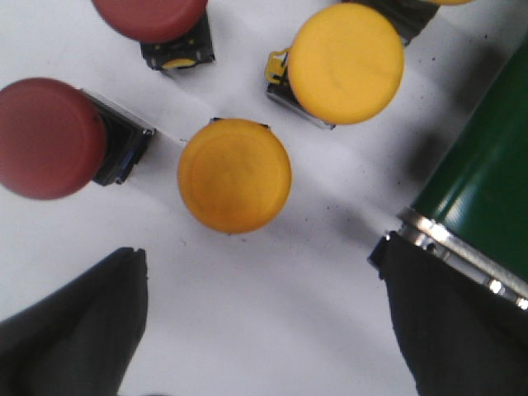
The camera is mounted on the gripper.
I'd like the distance from the camera to the yellow button located at (233, 171). A rough figure will do. Spell it out.
Thirteen centimetres.
How wide does the hand have to open to take the yellow button located at (233, 171)? A rough figure will do. Spell it out.
Four centimetres.
Length of the straight line joining the yellow button located at (233, 171) and the red button located at (52, 128)? A rough figure will do. Spell it out.
Six centimetres.
So how far away from us is the red button located at (52, 128) in this picture? A rough figure will do. Spell it out.
Thirteen centimetres.
